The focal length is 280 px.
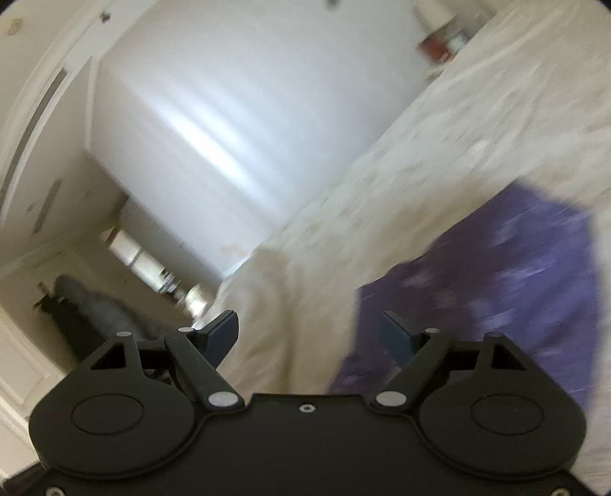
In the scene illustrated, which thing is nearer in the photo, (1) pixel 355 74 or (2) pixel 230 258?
(1) pixel 355 74

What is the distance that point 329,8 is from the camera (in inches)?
44.51

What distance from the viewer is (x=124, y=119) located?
1330mm

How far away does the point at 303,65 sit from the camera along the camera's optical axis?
1.247 m

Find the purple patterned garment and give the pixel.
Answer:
(496, 289)

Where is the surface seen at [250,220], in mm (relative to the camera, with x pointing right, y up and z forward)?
(-350, 187, 1616)

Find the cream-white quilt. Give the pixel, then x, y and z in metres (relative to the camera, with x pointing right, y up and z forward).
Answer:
(438,152), at (0.227, 0.178, 0.445)

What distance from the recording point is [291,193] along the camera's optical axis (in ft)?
4.901

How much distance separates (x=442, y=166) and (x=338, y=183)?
0.339 m

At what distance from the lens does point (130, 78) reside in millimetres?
1117

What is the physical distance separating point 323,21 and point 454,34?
2.383 feet

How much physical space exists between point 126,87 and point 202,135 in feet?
1.932

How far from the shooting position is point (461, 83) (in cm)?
56.3

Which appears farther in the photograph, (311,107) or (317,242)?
(311,107)

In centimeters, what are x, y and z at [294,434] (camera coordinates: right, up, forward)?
(-0.3, -3.6, 4.8)

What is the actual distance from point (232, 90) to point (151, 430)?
5.040 ft

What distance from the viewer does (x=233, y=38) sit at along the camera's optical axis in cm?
113.4

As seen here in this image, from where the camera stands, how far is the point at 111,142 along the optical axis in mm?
1512

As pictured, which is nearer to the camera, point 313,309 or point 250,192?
point 313,309
